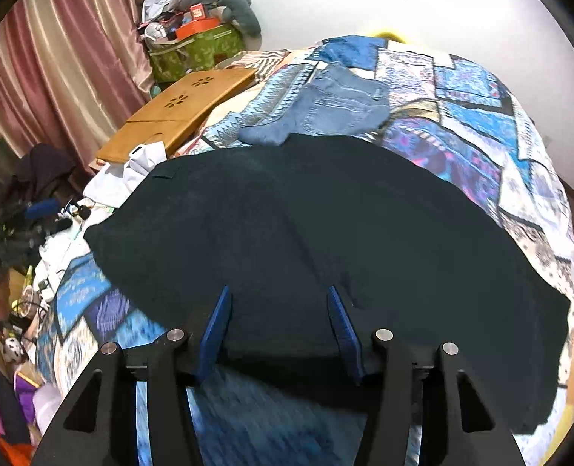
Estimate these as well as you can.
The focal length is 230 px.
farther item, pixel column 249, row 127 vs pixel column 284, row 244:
Pixel column 249, row 127.
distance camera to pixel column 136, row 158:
397 millimetres.
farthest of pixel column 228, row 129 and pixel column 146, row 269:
Pixel column 228, row 129.
